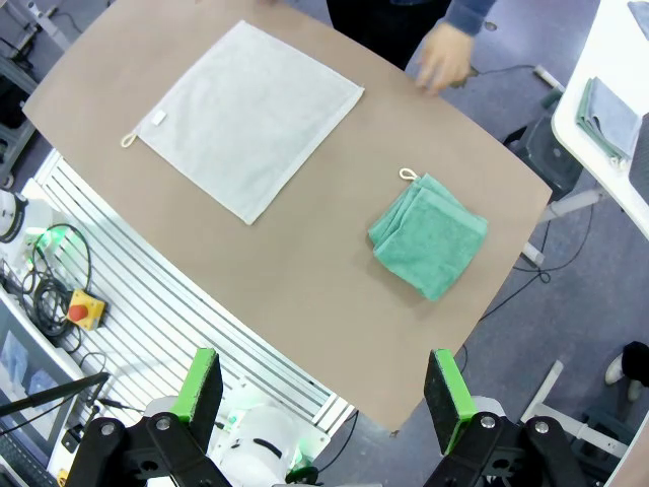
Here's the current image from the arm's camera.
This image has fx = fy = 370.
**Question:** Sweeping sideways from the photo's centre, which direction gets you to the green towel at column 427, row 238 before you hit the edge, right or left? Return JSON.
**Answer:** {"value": "right"}

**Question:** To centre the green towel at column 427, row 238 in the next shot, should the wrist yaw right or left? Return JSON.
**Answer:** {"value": "right"}

